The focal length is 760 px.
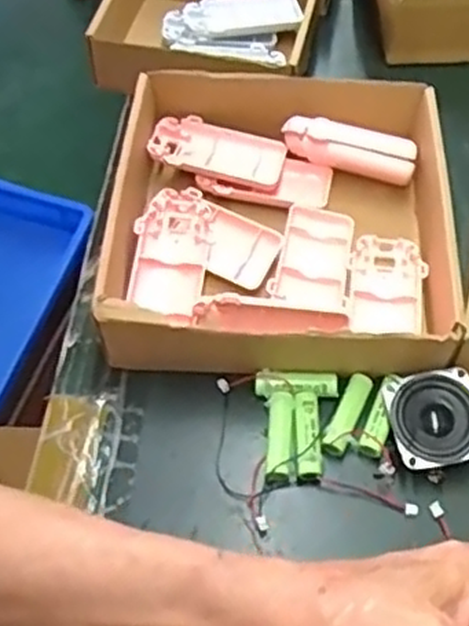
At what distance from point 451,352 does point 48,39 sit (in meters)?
1.36

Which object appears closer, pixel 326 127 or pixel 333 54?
pixel 326 127

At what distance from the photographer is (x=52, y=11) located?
1554mm

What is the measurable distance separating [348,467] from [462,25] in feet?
1.21

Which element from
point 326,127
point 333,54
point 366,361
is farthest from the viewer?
point 333,54

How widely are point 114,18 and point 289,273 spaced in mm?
268

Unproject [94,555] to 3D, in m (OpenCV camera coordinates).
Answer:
(-0.056, 0.097, 0.326)

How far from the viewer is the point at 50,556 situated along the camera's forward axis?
0.33 m

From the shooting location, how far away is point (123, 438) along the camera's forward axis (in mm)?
463

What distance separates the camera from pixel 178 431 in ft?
1.53

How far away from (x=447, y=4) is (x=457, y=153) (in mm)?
127

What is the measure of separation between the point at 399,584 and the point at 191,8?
1.631 feet

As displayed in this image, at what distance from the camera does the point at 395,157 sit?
522 mm

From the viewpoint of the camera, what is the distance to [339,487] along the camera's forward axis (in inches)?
17.63

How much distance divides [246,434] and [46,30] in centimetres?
134.1

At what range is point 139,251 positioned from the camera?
500mm

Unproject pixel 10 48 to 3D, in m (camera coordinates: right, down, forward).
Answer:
(-0.455, -0.538, 1.532)

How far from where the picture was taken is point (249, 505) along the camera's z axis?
0.44 m

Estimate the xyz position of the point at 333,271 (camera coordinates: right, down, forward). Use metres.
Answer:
(0.067, -0.028, 0.507)

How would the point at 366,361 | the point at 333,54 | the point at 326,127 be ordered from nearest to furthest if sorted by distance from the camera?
the point at 366,361 → the point at 326,127 → the point at 333,54

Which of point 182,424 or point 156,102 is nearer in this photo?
point 182,424

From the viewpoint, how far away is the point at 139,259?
0.50 m
